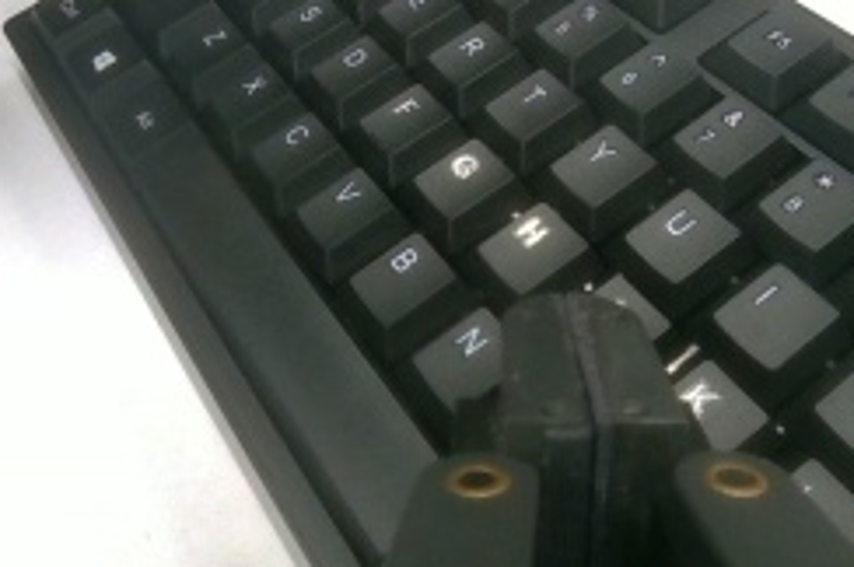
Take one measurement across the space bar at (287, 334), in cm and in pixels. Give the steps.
Real span ~ 1.7 cm
Edges: (238, 366), (327, 310)
Apparent span = sqrt((327 - 238)**2 + (366 - 310)**2) = 105 px
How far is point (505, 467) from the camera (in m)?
0.069
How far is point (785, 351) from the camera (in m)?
0.106
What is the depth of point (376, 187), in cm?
14.0
